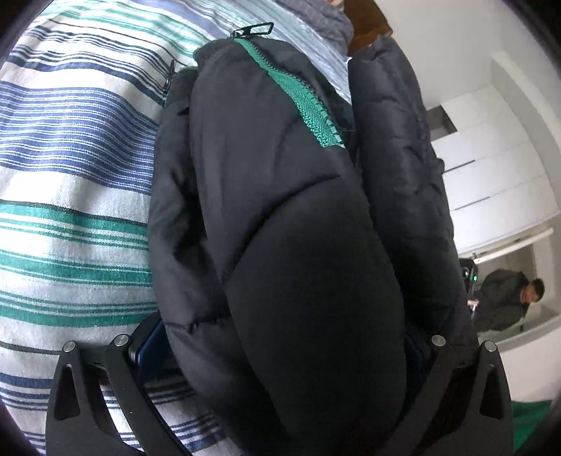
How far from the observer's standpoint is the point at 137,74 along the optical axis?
0.091 metres

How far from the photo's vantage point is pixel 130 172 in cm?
9.0

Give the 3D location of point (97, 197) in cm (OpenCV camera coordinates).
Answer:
(-8.3, -1.6, 7.3)

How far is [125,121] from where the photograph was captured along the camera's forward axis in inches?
3.43

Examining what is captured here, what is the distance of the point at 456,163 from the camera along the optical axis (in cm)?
172.4

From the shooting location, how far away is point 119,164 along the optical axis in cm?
8.4

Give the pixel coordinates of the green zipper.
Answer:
(302, 105)

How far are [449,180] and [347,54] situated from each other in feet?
5.707

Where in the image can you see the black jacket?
[298, 246]

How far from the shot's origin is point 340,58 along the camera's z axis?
3.095 feet

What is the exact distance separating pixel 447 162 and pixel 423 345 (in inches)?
106.01

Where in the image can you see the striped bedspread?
(70,196)

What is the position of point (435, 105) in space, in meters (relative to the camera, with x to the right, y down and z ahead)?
(1.972, -1.603, 1.822)

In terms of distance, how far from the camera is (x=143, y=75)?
9.5 centimetres

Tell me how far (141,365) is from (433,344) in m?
0.113

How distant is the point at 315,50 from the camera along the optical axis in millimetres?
603

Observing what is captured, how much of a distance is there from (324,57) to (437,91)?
6.950 feet

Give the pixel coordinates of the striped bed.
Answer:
(70, 175)
